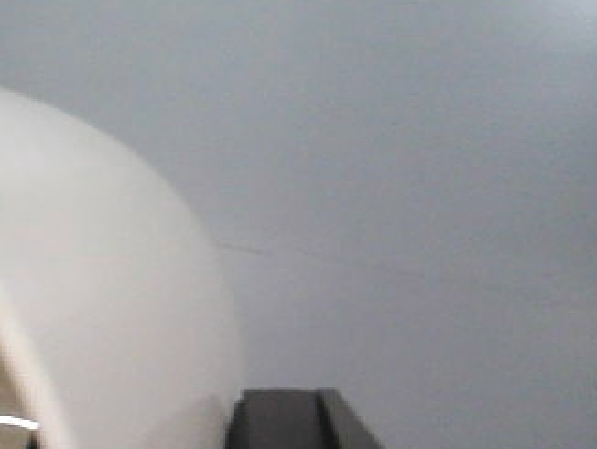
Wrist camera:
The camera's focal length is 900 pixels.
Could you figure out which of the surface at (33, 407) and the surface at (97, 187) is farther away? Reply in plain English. The surface at (97, 187) is the farther one.
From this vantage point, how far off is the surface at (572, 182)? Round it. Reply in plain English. 140 centimetres, roughly.
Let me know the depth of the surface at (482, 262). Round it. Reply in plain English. Around 131 centimetres.
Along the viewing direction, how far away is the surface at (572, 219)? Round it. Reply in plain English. It's roughly 136 centimetres from the lens.
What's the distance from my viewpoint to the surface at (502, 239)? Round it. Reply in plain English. Approximately 134 centimetres.
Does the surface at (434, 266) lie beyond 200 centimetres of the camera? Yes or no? no
